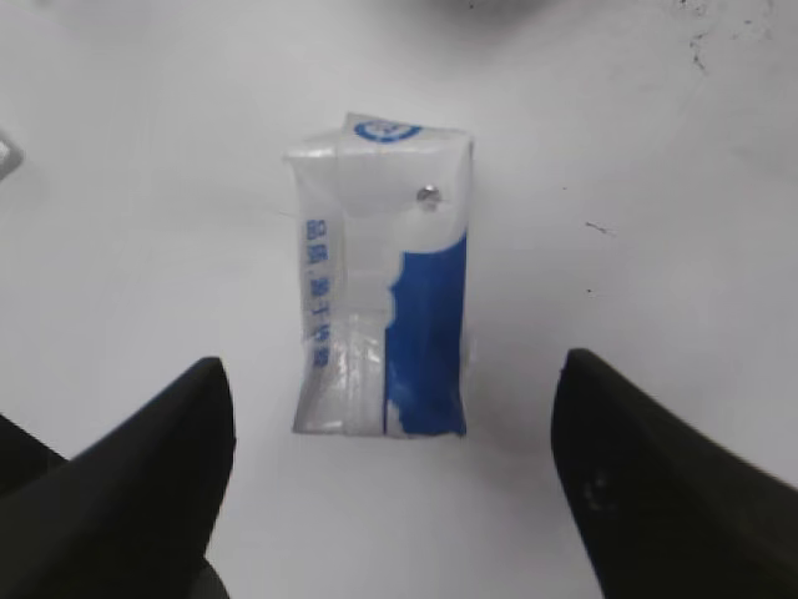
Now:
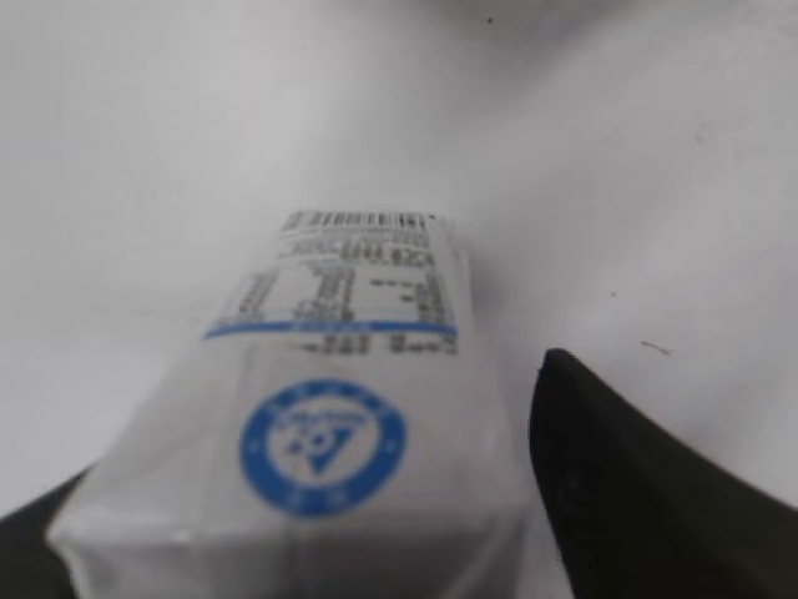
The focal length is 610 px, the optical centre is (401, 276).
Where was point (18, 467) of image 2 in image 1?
[140, 318]
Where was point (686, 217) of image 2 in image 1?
[605, 125]
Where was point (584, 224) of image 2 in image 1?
[535, 130]
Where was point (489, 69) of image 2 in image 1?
[467, 24]
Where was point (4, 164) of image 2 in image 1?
[146, 95]
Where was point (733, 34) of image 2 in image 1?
out of view
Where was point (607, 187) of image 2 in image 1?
[550, 104]
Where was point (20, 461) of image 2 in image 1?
[142, 313]
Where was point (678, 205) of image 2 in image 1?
[599, 116]
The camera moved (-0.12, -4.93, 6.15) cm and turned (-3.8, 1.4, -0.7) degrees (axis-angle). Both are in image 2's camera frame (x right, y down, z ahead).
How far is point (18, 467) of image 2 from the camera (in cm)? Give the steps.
Match in image 1: (140, 318)
Lens distortion: small
With the camera's turn undone = (140, 318) rotated by (3.8, -1.4, 0.7) degrees = (123, 274)
Shift in y = 274 - 467 = -193 px
Pixels from centre = 274 - 276 = -2 px
Depth = (focal length × move down - pixels from centre × move ahead) / shift = (610 × (-4.93) - (-2) × 6.15) / (-193) = (-3007.3 - (-12.3)) / (-193) = -2995 / (-193) = 15.5 cm
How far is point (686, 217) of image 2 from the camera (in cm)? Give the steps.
Match in image 1: (605, 125)
Lens distortion: small
With the camera's turn undone = (605, 125) rotated by (3.8, -1.4, 0.7) degrees = (594, 85)
Shift in y = 85 - 217 = -132 px
Pixels from centre = 85 - 276 = -191 px
Depth = (focal length × move down - pixels from centre × move ahead) / shift = (610 × (-4.93) - (-191) × 6.15) / (-132) = (-3007.3 - (-1174.65)) / (-132) = -1832.65 / (-132) = 13.9 cm
